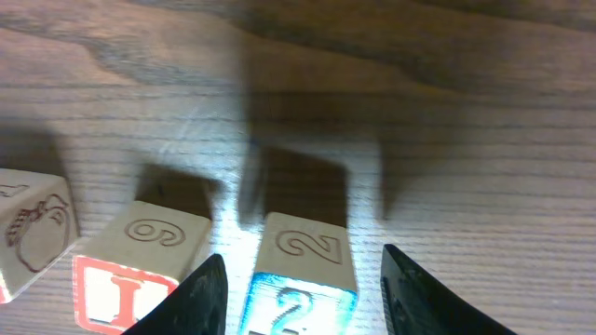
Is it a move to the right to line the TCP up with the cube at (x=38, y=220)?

Nope

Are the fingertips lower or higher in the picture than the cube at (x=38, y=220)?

Lower

